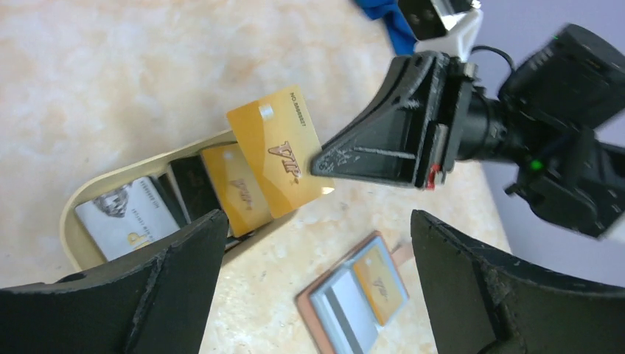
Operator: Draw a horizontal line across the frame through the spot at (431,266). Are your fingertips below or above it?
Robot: Above.
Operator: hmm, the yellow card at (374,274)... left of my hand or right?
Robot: Right.
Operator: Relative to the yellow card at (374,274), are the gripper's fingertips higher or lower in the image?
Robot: Higher.
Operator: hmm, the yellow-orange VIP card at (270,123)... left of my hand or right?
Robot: Left.
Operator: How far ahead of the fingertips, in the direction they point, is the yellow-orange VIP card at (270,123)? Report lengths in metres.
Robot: 0.086 m.
